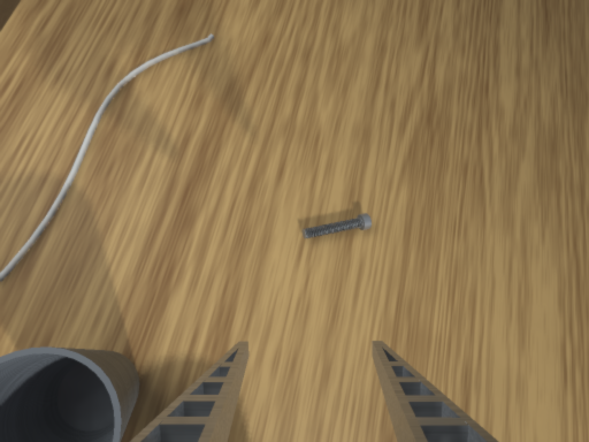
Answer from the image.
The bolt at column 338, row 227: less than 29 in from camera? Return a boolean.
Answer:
true
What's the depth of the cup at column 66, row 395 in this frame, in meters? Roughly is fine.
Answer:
0.24 m
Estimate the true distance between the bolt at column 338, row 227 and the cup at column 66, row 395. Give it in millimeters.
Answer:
247 mm
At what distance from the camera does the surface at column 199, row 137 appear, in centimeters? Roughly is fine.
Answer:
31 cm
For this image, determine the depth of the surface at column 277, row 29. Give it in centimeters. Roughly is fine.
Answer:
37 cm
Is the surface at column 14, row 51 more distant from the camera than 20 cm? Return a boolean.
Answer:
true
